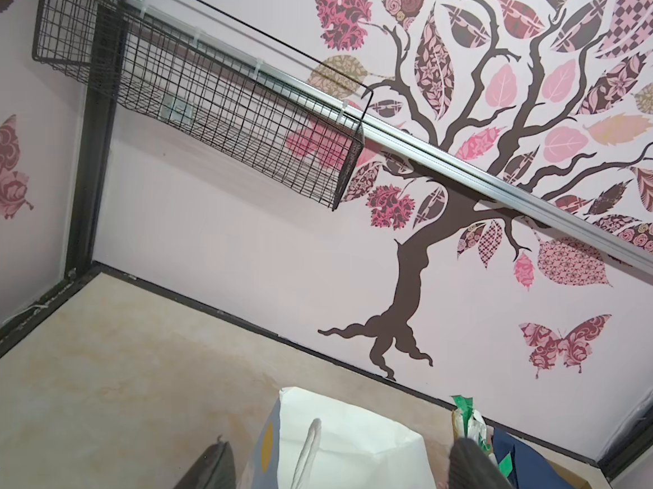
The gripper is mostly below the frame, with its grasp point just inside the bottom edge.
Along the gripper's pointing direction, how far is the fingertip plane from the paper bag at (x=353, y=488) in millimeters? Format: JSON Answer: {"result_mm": 141}
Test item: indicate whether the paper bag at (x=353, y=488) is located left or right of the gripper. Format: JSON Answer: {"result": "right"}
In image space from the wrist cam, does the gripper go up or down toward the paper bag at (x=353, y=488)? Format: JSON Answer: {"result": "down"}
